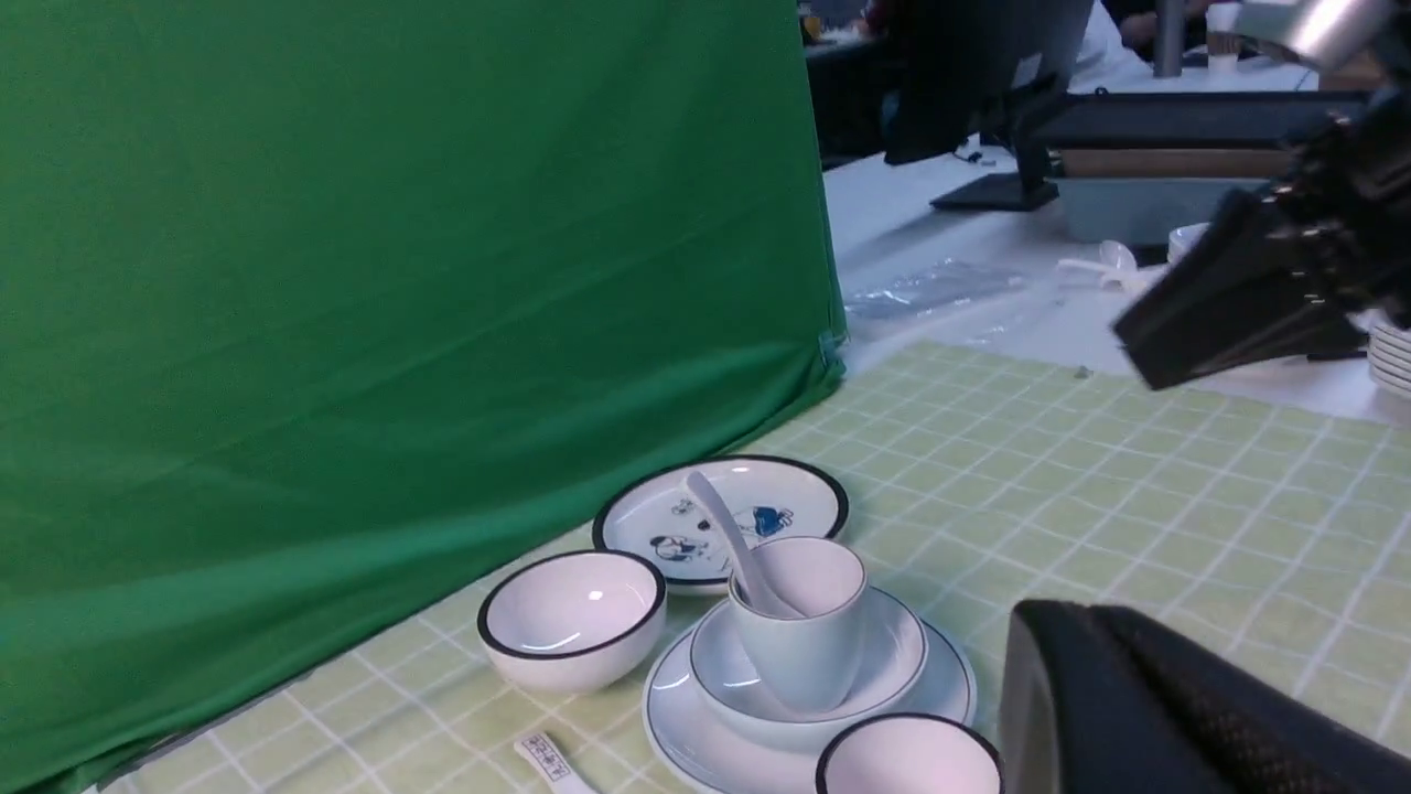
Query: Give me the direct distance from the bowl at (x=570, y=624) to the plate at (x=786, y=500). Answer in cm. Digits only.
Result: 22.1
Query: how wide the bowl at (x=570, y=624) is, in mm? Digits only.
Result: 112
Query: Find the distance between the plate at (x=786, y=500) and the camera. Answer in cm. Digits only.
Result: 77.5
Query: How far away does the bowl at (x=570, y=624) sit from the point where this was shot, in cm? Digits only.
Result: 62.3
